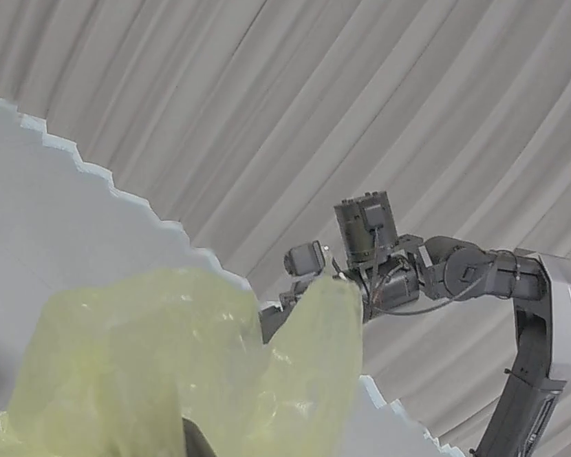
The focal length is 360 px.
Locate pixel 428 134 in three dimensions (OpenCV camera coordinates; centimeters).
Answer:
(53.3, -33.1, 132.8)

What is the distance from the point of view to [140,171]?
145.0cm

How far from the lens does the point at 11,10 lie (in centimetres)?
118.7

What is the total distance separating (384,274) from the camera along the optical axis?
0.38m

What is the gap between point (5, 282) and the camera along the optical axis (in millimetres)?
743

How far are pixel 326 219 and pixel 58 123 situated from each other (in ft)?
4.16

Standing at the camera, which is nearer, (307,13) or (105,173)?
(307,13)

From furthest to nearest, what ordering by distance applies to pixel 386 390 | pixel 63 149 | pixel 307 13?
pixel 386 390
pixel 63 149
pixel 307 13

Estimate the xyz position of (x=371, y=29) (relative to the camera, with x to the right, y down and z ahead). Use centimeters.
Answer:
(35.1, -70.5, 125.6)

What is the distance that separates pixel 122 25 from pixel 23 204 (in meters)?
0.87

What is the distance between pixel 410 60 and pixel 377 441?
4.753 ft

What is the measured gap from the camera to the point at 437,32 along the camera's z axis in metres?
1.24

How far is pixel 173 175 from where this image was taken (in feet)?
4.79

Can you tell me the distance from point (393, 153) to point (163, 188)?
0.93 meters

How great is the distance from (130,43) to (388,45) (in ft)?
3.27

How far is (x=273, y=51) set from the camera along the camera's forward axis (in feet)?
4.17

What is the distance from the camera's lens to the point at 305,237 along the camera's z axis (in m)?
1.49

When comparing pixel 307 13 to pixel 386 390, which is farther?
pixel 386 390

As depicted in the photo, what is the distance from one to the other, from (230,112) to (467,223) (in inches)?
38.50

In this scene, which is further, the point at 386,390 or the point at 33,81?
the point at 386,390

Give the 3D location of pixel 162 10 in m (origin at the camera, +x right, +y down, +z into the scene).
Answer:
(-0.415, -0.858, 1.208)

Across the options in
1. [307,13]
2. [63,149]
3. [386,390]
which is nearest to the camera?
[307,13]

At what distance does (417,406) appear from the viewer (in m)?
1.69
